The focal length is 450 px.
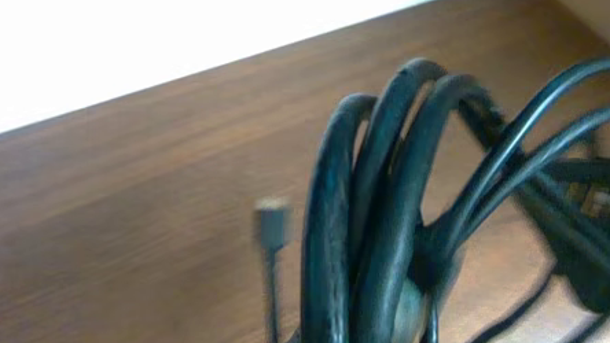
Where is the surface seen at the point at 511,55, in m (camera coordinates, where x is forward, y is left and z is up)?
(0.748, -0.361, 0.203)

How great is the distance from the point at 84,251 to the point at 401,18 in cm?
61.0

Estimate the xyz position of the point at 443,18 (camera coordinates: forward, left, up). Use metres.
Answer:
(0.789, -0.250, 0.277)

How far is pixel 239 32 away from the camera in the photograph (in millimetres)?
663

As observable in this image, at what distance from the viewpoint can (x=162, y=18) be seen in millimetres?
588

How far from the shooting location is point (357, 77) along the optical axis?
2.280 ft

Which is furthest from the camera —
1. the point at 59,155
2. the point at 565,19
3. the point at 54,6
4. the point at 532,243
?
the point at 565,19

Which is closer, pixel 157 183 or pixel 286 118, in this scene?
pixel 157 183

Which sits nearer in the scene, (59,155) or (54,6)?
(54,6)

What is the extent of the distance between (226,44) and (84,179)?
0.266 metres

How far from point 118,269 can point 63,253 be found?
0.215 feet

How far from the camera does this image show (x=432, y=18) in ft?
2.582

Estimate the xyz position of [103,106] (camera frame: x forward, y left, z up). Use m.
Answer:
(0.638, 0.272, 0.089)

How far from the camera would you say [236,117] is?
63.9cm

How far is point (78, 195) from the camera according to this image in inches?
22.14

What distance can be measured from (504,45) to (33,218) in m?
0.753

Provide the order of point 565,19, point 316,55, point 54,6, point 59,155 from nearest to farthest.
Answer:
point 54,6 → point 59,155 → point 316,55 → point 565,19

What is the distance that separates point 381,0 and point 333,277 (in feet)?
2.474

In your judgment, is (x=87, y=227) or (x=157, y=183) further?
(x=157, y=183)

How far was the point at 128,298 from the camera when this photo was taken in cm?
49.8

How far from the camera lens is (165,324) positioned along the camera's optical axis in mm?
484

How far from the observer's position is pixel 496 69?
2.384 ft

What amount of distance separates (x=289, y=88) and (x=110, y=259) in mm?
333
